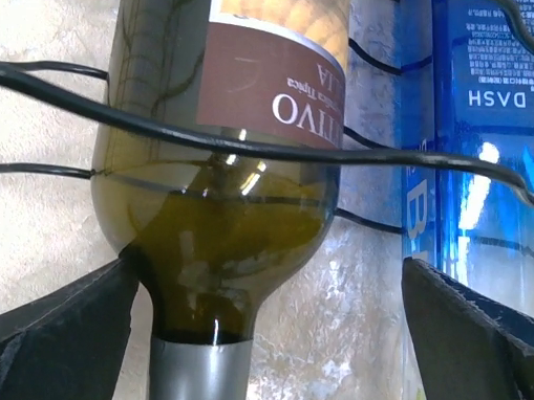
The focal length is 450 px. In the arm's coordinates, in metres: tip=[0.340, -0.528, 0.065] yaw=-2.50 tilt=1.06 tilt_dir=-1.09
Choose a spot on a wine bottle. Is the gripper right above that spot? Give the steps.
Wine bottle: pixel (229, 56)
Where the gripper would land: (269, 269)
Gap right in the image ≈ -0.023 m
Gap up in the image ≈ 0.048 m
Image right, in the arm's axes = (cos(yaw), sin(yaw)) = (cos(-2.50), sin(-2.50)) = (-0.801, -0.598)
Image up, in the arm's axes = (-sin(yaw), cos(yaw)) = (0.598, -0.801)
Move = gap right · image right + gap up · image up = -0.023 · (-0.801, -0.598) + 0.048 · (0.598, -0.801) = (0.047, -0.025) m
Target = tip + move = (0.340, -0.528) + (0.047, -0.025) = (0.387, -0.553) m
Length of the move = √(0.047² + (-0.025)²) = 0.053 m
Lined up (within 0.02 m)? 0.053 ≥ 0.02, so no
